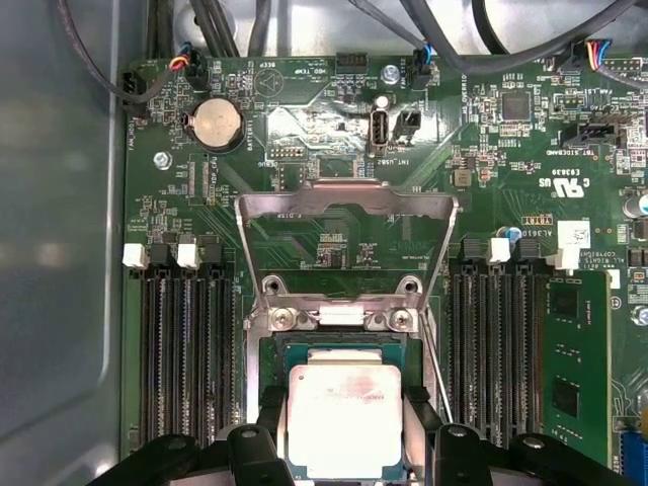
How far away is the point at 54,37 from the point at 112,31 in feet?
0.123

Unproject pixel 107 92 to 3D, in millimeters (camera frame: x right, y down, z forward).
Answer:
(-85, -62, 158)

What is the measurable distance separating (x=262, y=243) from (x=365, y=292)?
4.6 cm

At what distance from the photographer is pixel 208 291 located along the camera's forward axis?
16.2 centimetres

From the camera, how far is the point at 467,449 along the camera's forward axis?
0.100m

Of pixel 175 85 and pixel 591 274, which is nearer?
pixel 591 274

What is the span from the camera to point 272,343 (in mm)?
161

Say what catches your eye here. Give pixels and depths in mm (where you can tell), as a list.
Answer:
- cpu [344, 438]: 151 mm
- motherboard [334, 254]: 163 mm
- cover [344, 195]

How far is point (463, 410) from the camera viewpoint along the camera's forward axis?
0.519 ft

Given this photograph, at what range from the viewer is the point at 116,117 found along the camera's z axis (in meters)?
0.163

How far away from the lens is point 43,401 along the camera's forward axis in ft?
0.406

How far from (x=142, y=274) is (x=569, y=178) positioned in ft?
0.576

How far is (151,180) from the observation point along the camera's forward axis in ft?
0.547

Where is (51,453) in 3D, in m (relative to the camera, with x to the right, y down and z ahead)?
(-0.087, 0.066, 0.127)

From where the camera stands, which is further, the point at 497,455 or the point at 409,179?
the point at 409,179

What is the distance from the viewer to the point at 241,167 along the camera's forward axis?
16.6cm

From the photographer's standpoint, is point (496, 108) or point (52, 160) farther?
point (496, 108)

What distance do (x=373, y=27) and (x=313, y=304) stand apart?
0.127 meters
